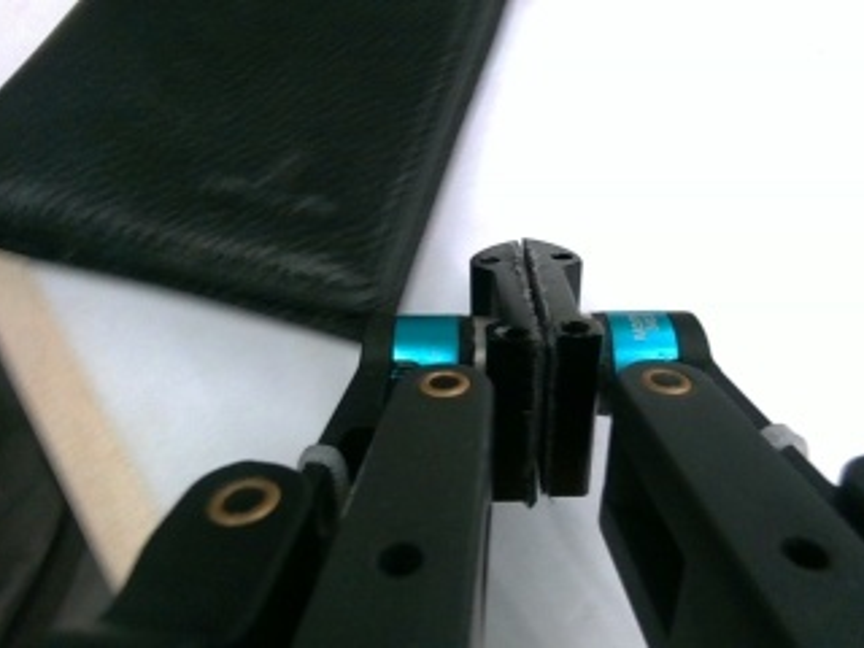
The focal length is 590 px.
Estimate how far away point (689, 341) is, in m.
0.085
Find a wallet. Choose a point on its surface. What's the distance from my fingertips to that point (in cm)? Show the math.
Where the fingertips would meet: pixel (518, 357), depth: about 11.2 cm
Wallet: pixel (203, 155), depth: about 13.1 cm
Ahead = object depth - fingertip depth = 13.1 - 11.2 = 1.9 cm
Right of the fingertips: about -6.9 cm
Down from the fingertips: about -4.4 cm
Total distance = sqrt(ahead^2 + right^2 + down^2) = sqrt(1.9^2 + (-6.9)^2 + (-4.4)^2) = 8.4 cm
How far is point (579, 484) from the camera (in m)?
0.093
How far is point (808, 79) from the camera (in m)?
0.155
